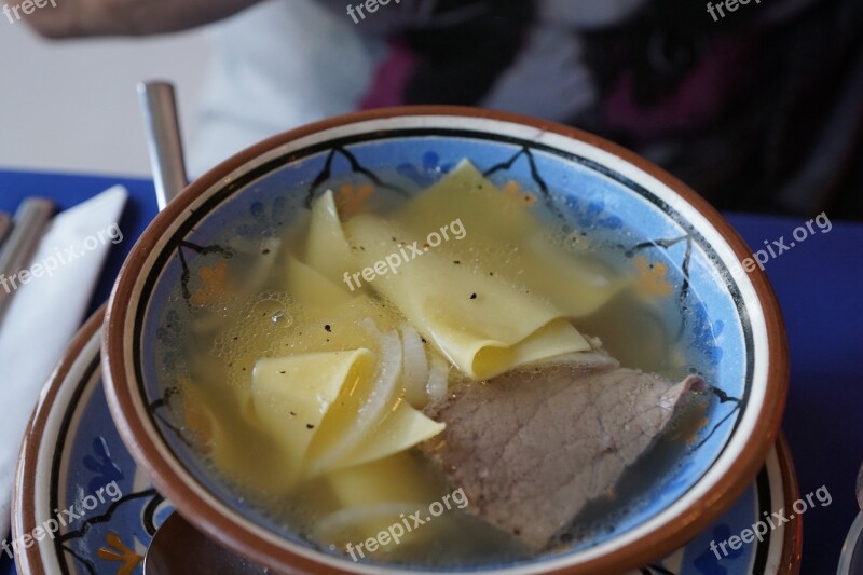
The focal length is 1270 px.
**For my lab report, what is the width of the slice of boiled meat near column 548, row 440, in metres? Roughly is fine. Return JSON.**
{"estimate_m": 0.04}

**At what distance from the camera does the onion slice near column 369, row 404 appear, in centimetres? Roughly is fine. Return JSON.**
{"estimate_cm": 33}

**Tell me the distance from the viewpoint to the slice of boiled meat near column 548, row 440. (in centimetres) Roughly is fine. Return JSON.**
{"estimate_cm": 32}

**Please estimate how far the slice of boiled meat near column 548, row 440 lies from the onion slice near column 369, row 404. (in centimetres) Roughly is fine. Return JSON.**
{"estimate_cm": 5}

